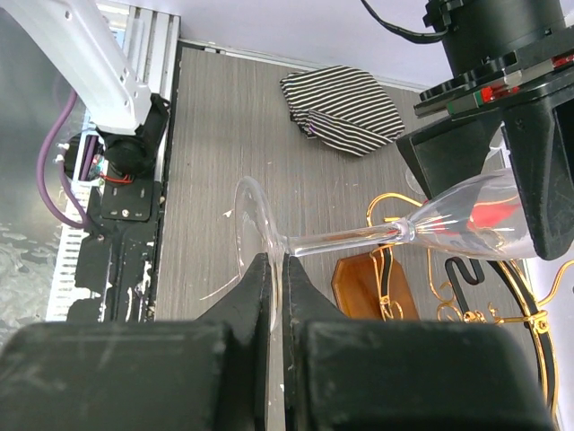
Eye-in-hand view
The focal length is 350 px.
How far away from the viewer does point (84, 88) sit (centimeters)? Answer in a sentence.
In this image, the depth of point (84, 88) is roughly 35.9 centimeters.
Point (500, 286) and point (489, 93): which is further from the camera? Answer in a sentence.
Ranking point (500, 286) and point (489, 93) by depth, the farther comes out as point (500, 286).
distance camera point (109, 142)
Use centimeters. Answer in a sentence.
Point (109, 142) lies at roughly 43.9 centimeters from the camera.
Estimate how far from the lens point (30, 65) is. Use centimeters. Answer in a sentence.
The distance from the camera to point (30, 65) comes out to 56.5 centimeters.
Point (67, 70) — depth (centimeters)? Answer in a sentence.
The z-distance from the camera to point (67, 70) is 33.6 centimeters.
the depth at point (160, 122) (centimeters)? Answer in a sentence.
From the lens, point (160, 122) is about 46.0 centimeters away.
